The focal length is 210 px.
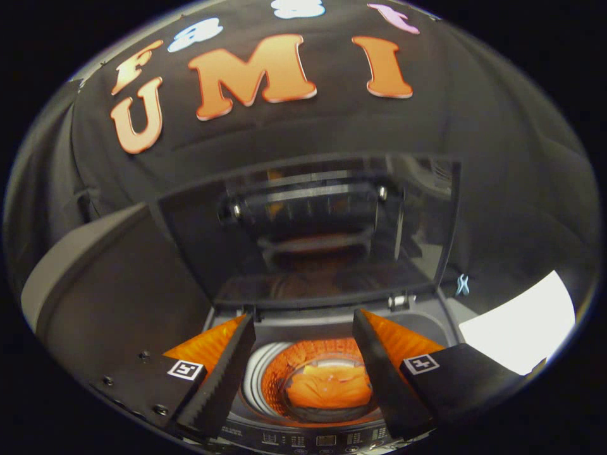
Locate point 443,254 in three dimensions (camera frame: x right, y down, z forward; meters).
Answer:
(0.210, 0.044, 0.257)

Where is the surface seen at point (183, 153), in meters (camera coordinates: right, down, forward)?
(-0.396, -0.286, 0.567)

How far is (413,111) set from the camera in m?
0.49

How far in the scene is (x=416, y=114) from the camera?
1.613 ft

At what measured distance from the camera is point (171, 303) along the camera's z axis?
24.9 centimetres

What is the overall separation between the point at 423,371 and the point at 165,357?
0.12 meters

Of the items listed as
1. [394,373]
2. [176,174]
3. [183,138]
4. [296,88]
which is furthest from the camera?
[176,174]

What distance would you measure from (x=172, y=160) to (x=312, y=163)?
61.5 cm

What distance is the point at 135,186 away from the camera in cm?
64.0

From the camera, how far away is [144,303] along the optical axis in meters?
0.20

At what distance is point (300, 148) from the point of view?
564mm

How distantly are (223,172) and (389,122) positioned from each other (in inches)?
21.44

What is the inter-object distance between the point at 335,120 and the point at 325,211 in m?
0.43

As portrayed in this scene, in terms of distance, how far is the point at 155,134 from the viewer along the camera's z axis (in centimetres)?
51.9

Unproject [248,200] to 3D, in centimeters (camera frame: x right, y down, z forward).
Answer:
(-6.6, -3.9, 24.5)

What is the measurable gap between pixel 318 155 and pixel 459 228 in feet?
2.29

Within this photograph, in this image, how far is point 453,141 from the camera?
528 millimetres

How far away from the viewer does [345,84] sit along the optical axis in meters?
0.45

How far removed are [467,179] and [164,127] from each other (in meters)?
1.12

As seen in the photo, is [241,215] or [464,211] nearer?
[241,215]

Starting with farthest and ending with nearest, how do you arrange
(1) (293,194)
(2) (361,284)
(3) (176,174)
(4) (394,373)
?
(3) (176,174)
(2) (361,284)
(1) (293,194)
(4) (394,373)

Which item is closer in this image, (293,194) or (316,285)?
(293,194)
